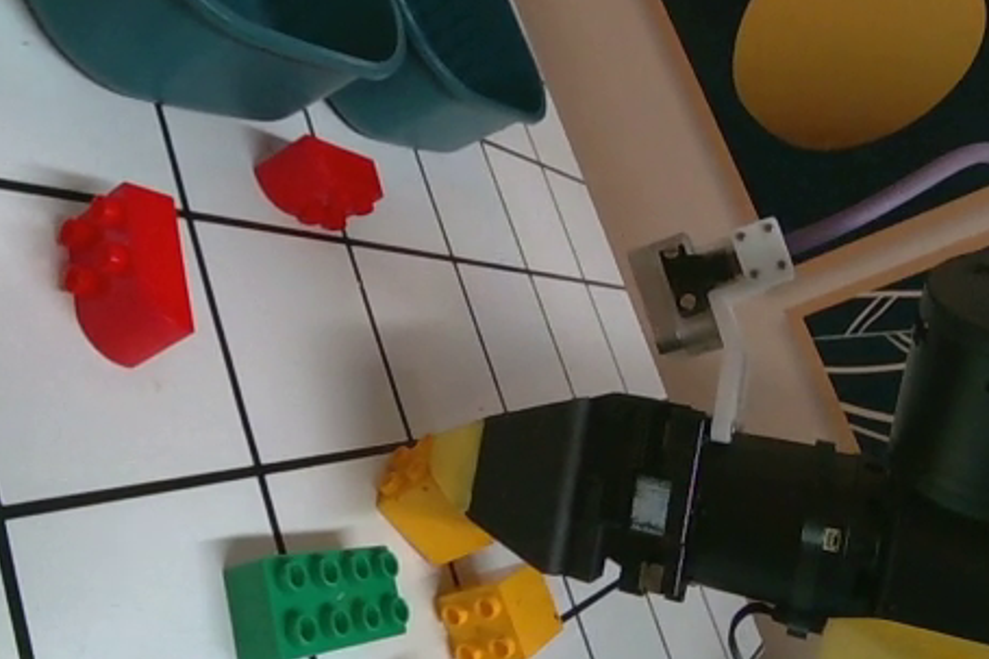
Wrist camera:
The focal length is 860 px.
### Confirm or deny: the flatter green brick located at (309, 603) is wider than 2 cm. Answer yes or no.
Yes.

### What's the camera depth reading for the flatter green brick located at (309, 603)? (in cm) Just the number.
27.2

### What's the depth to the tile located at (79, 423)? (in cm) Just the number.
25.2

